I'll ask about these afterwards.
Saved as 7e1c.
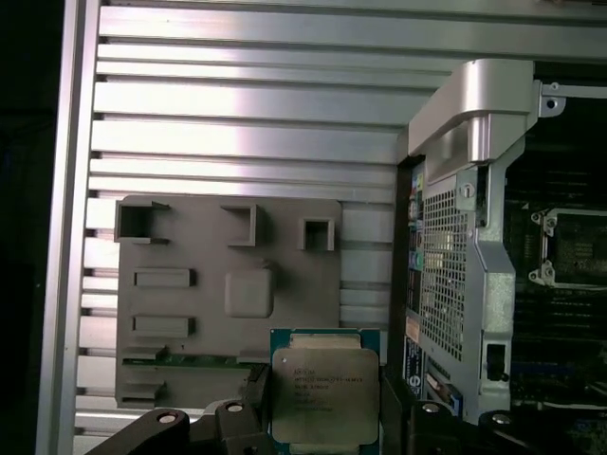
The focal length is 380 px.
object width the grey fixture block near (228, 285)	0.03 m
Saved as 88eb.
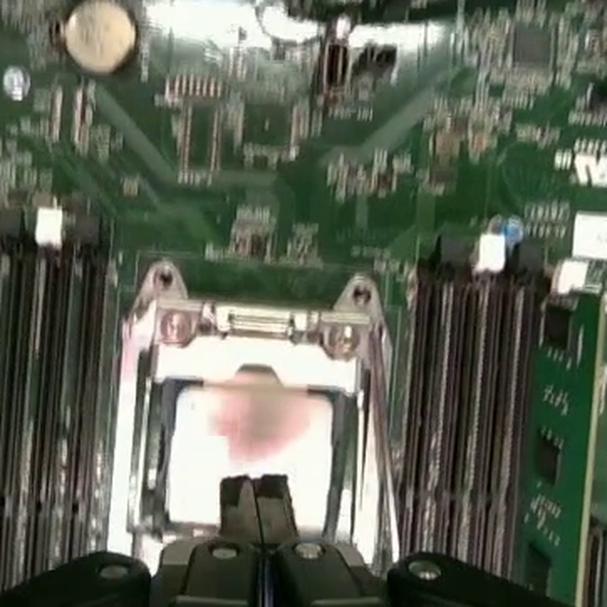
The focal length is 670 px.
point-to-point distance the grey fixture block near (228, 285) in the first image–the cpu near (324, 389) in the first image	0.10 m
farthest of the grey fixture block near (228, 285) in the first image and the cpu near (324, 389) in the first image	The grey fixture block
